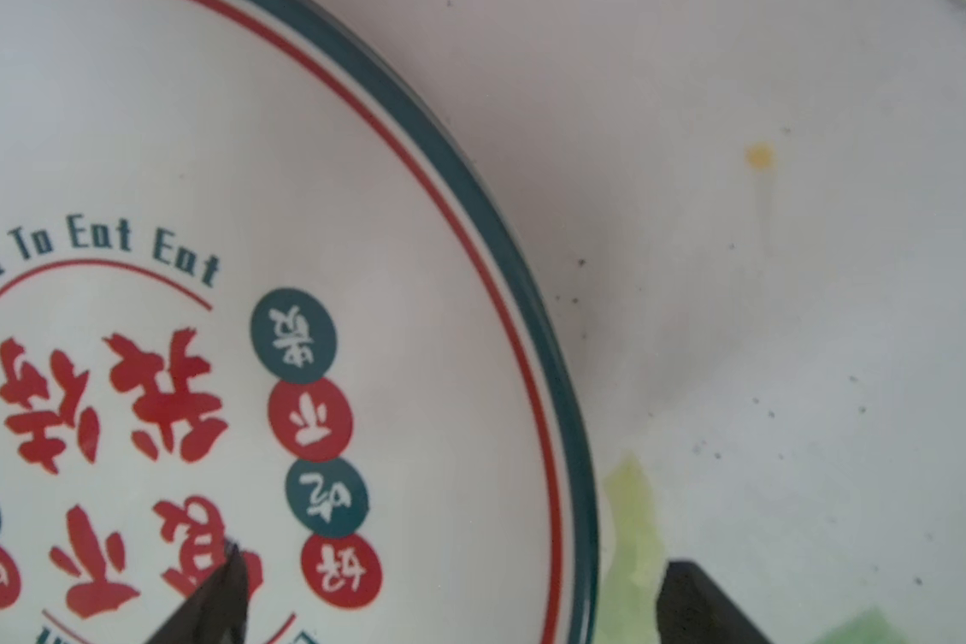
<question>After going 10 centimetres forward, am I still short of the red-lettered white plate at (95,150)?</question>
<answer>no</answer>
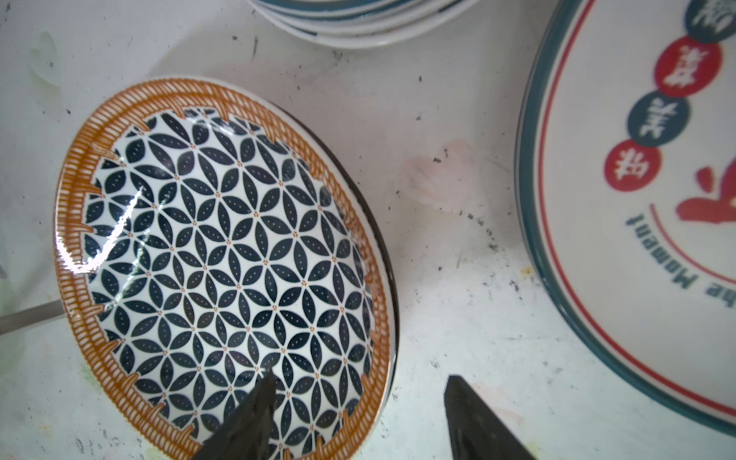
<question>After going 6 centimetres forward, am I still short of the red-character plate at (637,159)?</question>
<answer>no</answer>
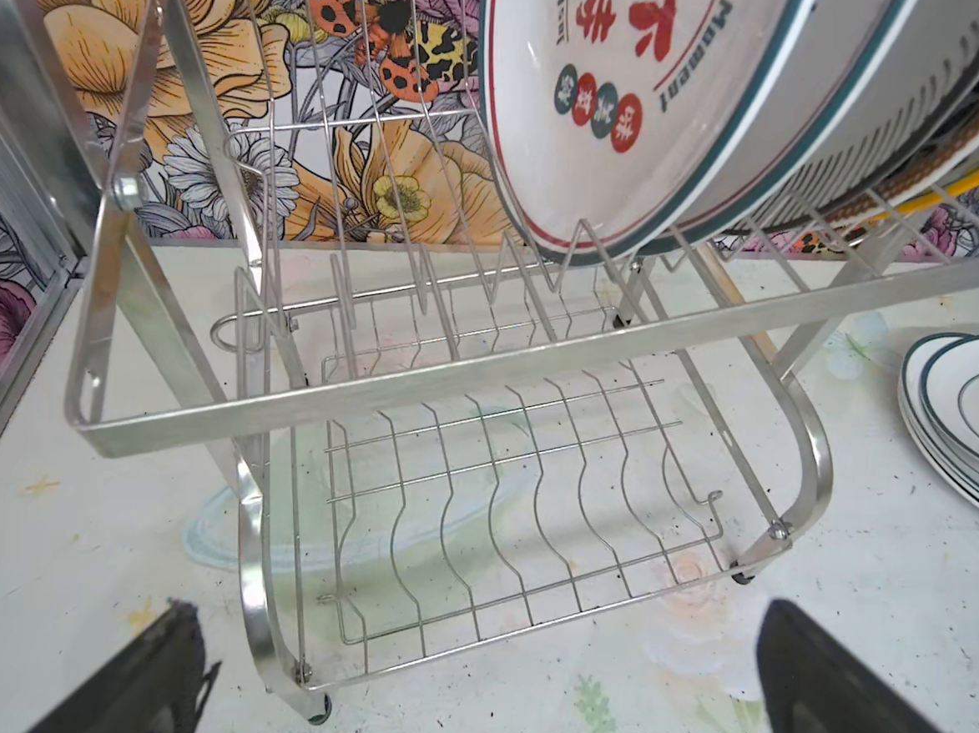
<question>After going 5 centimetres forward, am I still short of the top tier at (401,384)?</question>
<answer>no</answer>
